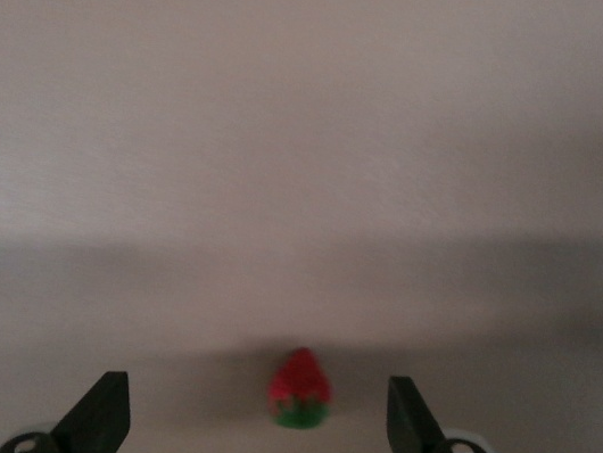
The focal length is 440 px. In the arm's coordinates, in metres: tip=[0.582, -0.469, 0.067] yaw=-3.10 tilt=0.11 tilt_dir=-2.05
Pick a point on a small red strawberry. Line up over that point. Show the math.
Small red strawberry: pixel (299, 390)
Spot straight below the gripper: (260, 351)
Gap right in the picture ≈ 0.019 m
Gap up in the picture ≈ -0.016 m
Picture right, in the arm's axes = (cos(yaw), sin(yaw)) = (cos(-3.10), sin(-3.10)) = (-0.999, -0.042)
Picture up, in the arm's axes = (-sin(yaw), cos(yaw)) = (0.042, -0.999)
Move = gap right × picture right + gap up × picture up = 0.019 × (-0.999, -0.042) + (-0.016) × (0.042, -0.999) = (-0.020, 0.015) m
Goal = tip + move = (0.582, -0.469) + (-0.020, 0.015) = (0.562, -0.454) m
Length of the move = √((-0.020)² + 0.015²) = 0.025 m
Already lined up (within 0.02 m)? 0.025 ≥ 0.02, so no
